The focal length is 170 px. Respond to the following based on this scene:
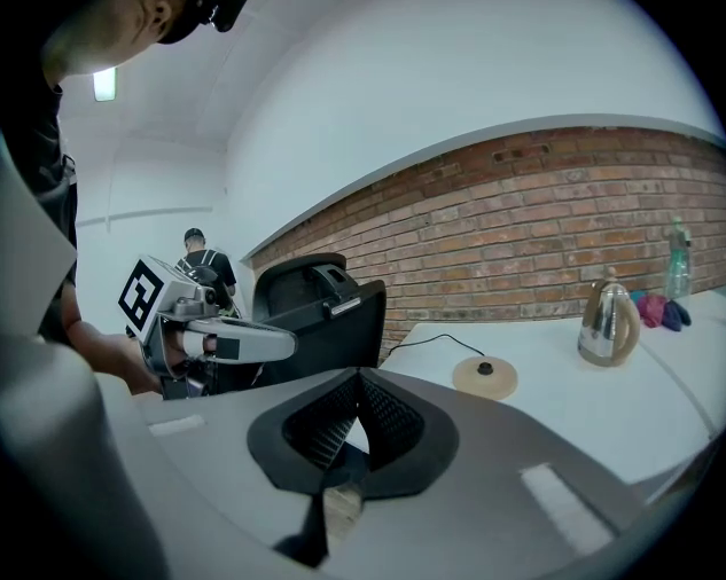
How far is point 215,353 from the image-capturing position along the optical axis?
0.123 m

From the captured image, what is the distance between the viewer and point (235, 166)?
146.7 cm

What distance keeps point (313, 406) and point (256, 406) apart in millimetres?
23

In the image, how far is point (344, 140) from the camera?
65.7 centimetres

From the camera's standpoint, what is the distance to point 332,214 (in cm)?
98.4

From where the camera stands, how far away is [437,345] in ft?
1.882

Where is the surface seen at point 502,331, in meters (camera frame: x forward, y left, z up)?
(0.525, -0.504, -0.156)

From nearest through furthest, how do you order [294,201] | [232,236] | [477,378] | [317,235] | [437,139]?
1. [477,378]
2. [437,139]
3. [294,201]
4. [317,235]
5. [232,236]

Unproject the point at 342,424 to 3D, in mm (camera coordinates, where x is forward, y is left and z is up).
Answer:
(84, 12, -76)

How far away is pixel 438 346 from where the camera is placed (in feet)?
1.851

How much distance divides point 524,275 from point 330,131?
109.0 centimetres

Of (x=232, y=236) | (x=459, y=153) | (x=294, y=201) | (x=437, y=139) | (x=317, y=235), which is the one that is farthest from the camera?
(x=232, y=236)

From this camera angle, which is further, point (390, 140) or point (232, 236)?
point (232, 236)

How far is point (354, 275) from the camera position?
98.6 centimetres

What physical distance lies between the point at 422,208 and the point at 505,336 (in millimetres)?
597

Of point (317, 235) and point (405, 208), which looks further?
point (317, 235)

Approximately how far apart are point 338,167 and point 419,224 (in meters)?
0.460

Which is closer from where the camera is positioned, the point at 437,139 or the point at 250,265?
the point at 437,139

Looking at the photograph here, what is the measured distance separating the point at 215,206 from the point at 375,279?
2252 mm

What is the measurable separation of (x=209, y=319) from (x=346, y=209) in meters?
0.907

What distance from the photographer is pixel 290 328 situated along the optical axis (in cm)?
32.8

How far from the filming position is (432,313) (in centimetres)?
76.2

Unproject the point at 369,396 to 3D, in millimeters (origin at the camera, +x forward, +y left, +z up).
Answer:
(86, -4, -57)
